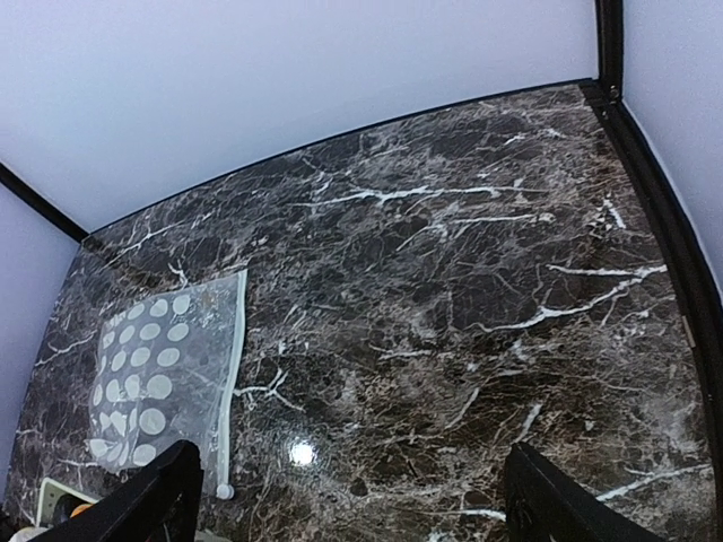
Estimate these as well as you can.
extra camera distance the spot at (171, 233) compared to the spot at (548, 47): 21.0 cm.
the spot at (112, 86) vs the spot at (416, 41) closest: The spot at (416, 41).
viewer distance to the spot at (282, 341): 40.5 cm.
